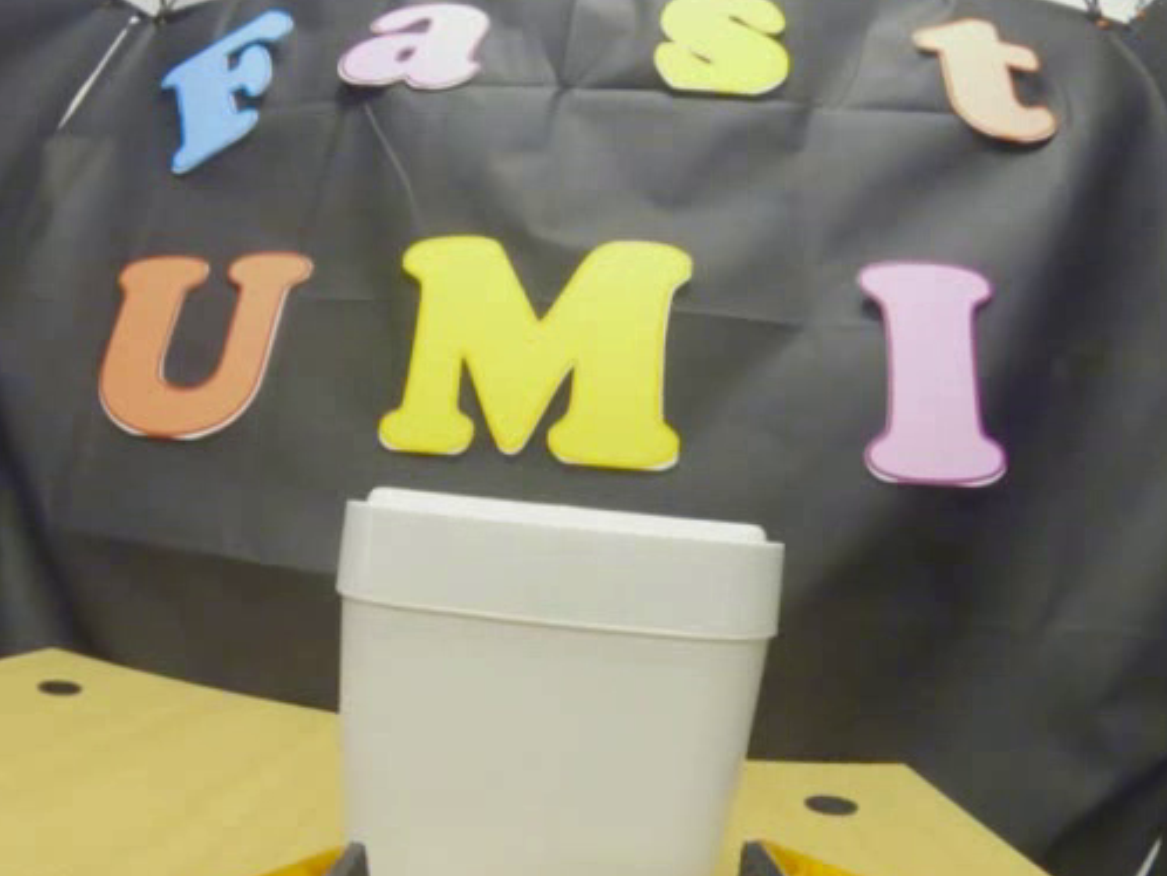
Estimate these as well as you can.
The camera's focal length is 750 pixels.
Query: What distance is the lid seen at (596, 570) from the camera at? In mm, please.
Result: 293 millimetres.
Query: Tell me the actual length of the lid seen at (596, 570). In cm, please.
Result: 18.1 centimetres.
